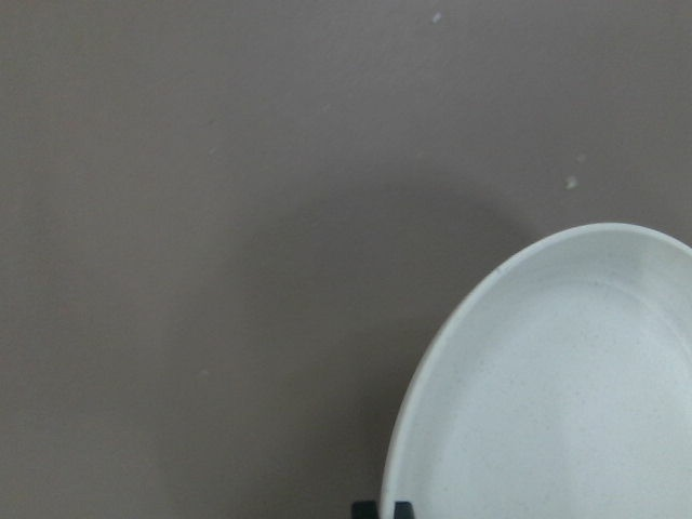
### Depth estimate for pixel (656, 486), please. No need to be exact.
Somewhere near 0.21 meters.

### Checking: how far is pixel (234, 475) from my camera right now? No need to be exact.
Roughly 0.19 meters from the viewpoint.

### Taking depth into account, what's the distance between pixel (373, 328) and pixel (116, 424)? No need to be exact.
Just about 0.11 meters.

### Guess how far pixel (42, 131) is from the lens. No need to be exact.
Its depth is about 0.18 meters.

